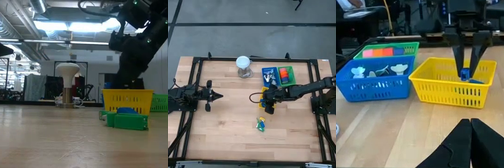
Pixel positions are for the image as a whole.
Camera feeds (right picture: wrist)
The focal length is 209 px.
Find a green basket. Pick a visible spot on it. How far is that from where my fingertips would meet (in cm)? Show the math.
Where the fingertips would meet: pixel (468, 128), depth ≈ 11.0 cm
Green basket: pixel (410, 46), depth ≈ 58.5 cm
Ahead = object depth - fingertip depth = 58.5 - 11.0 = 47.5 cm
Right of the fingertips ≈ -11.9 cm
Down from the fingertips ≈ -14.6 cm
Total distance = √(ahead² + right² + down²) = √(47.5² + (-11.9)² + (-14.6)²) = 51.1 cm
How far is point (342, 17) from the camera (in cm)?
199.2
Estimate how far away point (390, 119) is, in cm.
36.7
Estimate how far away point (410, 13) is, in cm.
294.6
